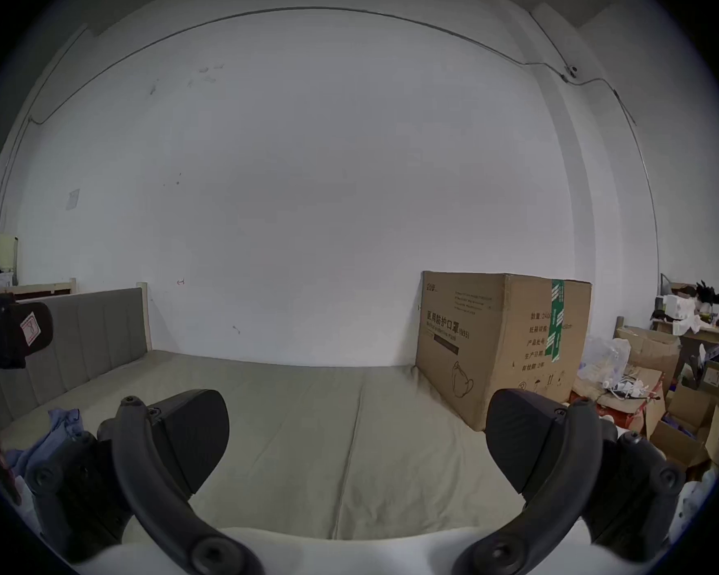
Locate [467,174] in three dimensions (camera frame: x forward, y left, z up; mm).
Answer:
(1129, -622, 644)

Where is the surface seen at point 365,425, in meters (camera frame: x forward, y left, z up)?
(0.631, -0.020, -0.424)

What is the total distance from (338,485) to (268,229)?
1032 mm

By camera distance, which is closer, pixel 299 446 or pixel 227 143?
pixel 299 446

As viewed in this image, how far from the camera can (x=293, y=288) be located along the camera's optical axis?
1.06m

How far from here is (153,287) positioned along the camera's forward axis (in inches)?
37.29

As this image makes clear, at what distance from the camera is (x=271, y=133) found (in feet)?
3.21

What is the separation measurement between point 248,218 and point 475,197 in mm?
1213

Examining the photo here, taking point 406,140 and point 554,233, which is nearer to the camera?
point 406,140

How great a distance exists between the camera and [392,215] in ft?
3.60

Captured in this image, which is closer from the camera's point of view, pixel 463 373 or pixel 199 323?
pixel 463 373

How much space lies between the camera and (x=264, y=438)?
516 mm

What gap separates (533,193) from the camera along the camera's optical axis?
1204 mm

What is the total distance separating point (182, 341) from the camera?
99.4 centimetres

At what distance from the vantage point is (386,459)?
1.580 ft

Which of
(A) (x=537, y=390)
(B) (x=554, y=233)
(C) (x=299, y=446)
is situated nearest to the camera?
(C) (x=299, y=446)

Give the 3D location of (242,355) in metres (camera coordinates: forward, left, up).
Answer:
(1.048, 0.593, -0.350)

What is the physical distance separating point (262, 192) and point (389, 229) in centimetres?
65.4

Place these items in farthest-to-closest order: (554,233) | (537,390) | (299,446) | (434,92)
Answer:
(554,233) > (434,92) > (537,390) > (299,446)

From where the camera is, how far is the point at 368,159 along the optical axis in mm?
1058

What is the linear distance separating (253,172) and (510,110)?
5.923 ft

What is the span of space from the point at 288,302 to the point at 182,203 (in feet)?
2.63

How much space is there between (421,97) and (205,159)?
129.6 centimetres
